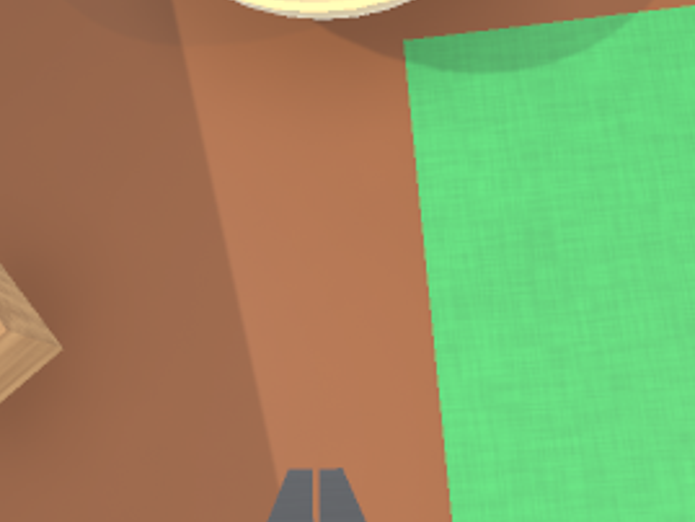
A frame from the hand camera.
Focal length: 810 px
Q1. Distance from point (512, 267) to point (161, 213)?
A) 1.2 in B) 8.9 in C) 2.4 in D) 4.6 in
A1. D) 4.6 in

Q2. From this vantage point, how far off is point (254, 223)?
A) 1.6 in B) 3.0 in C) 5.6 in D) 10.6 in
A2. D) 10.6 in

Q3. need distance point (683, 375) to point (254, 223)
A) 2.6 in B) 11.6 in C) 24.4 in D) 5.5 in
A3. D) 5.5 in

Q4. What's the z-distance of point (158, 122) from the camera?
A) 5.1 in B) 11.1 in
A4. B) 11.1 in

